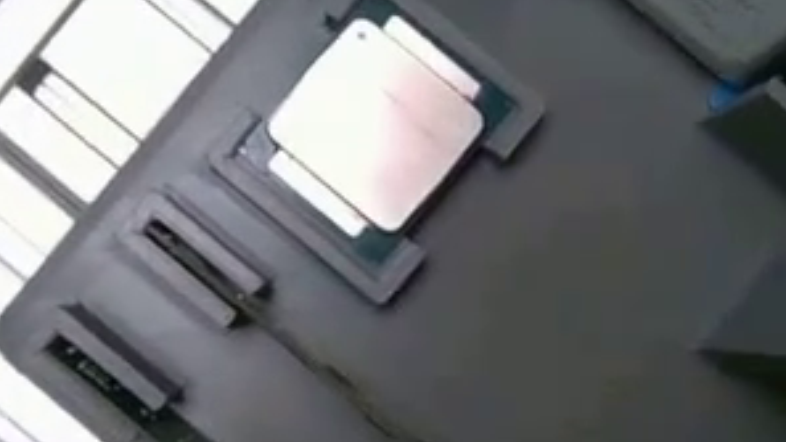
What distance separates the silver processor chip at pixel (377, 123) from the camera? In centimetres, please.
about 25.4 centimetres

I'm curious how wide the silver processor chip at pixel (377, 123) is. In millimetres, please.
about 42 millimetres

